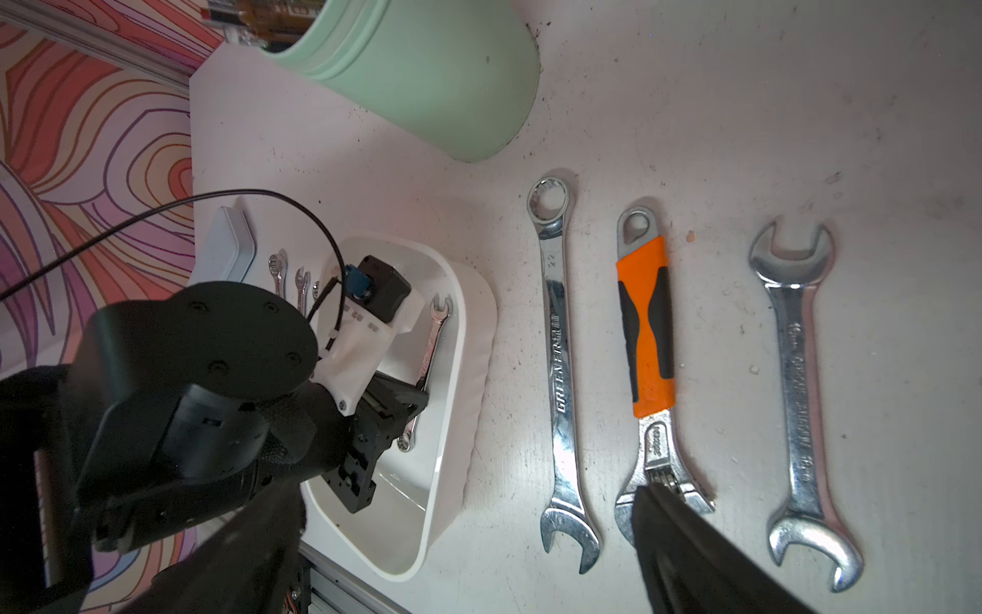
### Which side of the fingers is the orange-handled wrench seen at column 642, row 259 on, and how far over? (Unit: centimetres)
right: 10.1 cm

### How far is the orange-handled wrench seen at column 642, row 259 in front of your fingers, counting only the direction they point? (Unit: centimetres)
14.1 cm

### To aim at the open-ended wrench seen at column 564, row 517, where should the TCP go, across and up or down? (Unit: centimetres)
right: 6.2 cm / down: 15.2 cm

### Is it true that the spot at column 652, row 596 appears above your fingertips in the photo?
no

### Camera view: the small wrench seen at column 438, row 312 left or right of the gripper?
left

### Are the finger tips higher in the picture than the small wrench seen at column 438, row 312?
no

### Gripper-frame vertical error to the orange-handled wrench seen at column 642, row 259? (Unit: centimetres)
up: 1.7 cm

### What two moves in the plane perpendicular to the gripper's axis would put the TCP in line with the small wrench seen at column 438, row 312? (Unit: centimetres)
left: 3.9 cm / down: 5.8 cm

